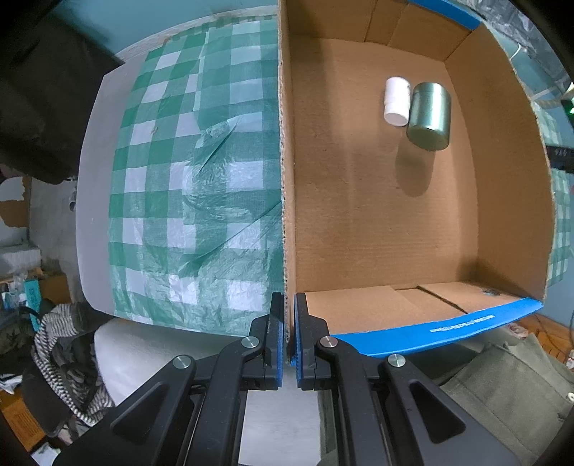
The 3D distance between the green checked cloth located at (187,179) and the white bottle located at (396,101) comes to 22 cm.
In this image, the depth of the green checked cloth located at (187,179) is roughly 20 cm.
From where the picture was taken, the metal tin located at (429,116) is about 15 cm away.
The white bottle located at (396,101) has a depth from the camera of 16 cm.
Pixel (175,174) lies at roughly 20 cm from the camera.
